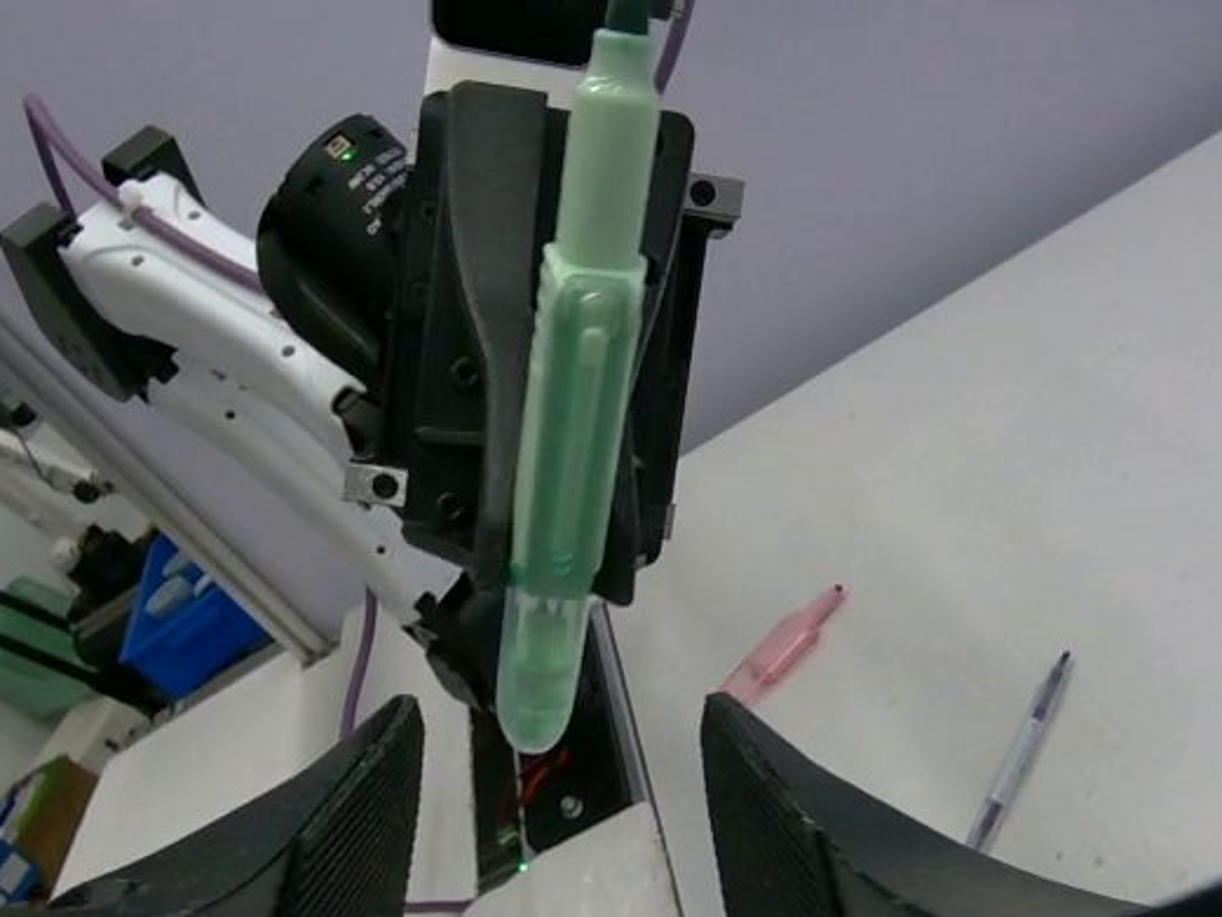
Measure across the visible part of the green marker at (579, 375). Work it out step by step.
Actual size ≈ 1.3 cm
Edge pixels: (531, 370), (629, 382)
Size in pixels = √((629 - 531)² + (382 - 370)²) = 99 px
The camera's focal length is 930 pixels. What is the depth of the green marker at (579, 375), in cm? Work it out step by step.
Distance from the camera = focal length × actual size / size in pixels = 930 × 1.3 / 99 = 12.2 cm
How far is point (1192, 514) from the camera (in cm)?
47.9
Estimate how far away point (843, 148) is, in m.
0.719
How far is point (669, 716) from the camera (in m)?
0.590
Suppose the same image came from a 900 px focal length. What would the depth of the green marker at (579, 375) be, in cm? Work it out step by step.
Distance from the camera = focal length × actual size / size in pixels = 900 × 1.3 / 99 = 11.8 cm
